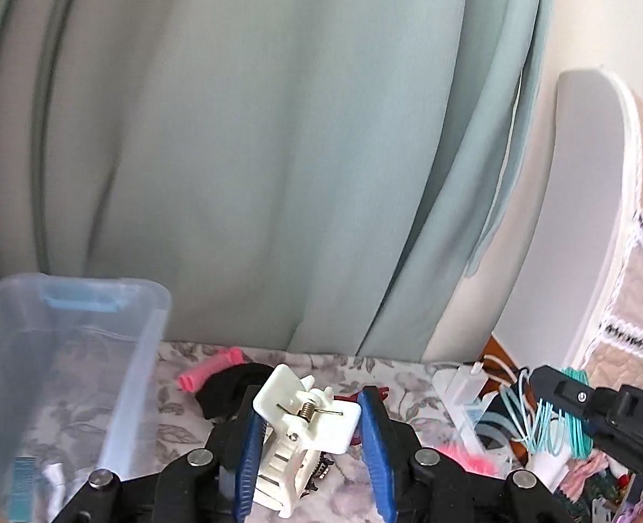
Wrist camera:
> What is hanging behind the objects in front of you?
A plain grey-green curtain hangs behind them.
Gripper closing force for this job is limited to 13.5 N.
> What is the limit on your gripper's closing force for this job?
13.5 N
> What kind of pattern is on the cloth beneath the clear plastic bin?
Grey leaves and flowers
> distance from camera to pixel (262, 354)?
45.5 centimeters
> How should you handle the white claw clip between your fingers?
Grip it gently but securely
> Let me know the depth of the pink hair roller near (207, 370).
35.3 centimeters
